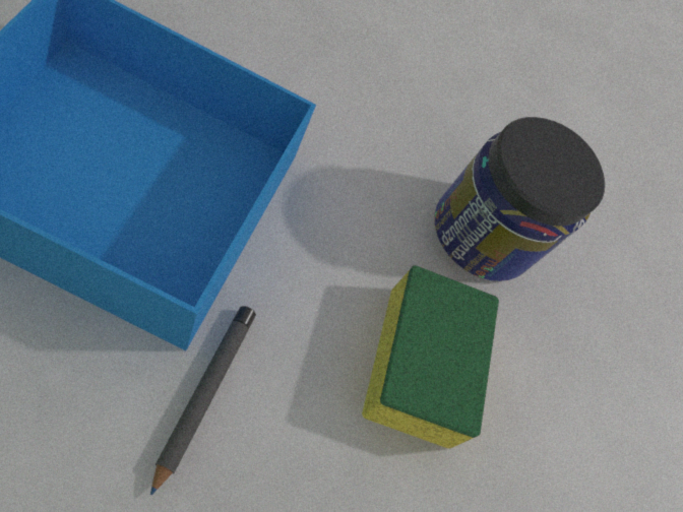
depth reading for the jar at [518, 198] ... 42 centimeters
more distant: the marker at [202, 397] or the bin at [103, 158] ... the bin
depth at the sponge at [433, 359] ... 41 centimeters
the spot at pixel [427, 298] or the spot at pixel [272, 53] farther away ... the spot at pixel [272, 53]
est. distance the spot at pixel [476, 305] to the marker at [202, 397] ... 18 centimeters
